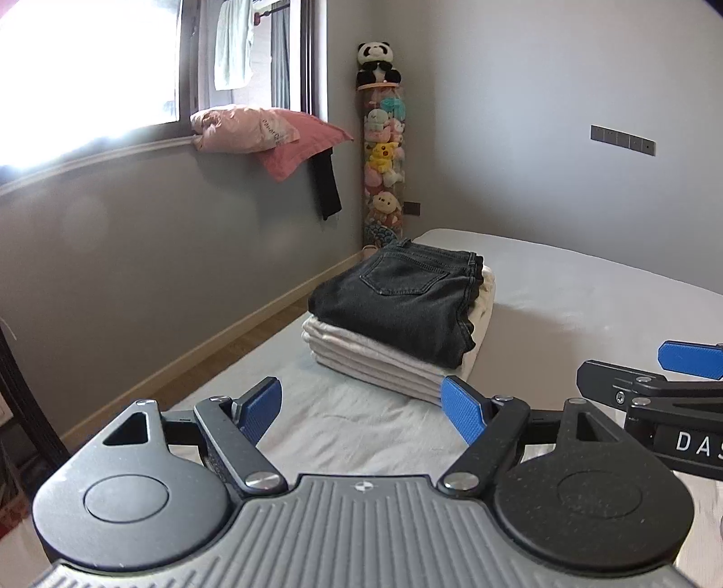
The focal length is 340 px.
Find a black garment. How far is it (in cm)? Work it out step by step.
Position in the image: (410, 296)
Edges: (324, 283), (468, 311)
Size in pixels = √((468 − 324)² + (311 − 283)²) = 147 px
True size ≈ 23.5 cm
Depth = focal length × true size ÷ size in pixels = 340 × 23.5 ÷ 147 = 54.4 cm
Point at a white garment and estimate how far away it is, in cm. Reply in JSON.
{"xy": [234, 31], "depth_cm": 176.0}
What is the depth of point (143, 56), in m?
0.82
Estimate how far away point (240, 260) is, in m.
1.45
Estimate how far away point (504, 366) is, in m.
0.55
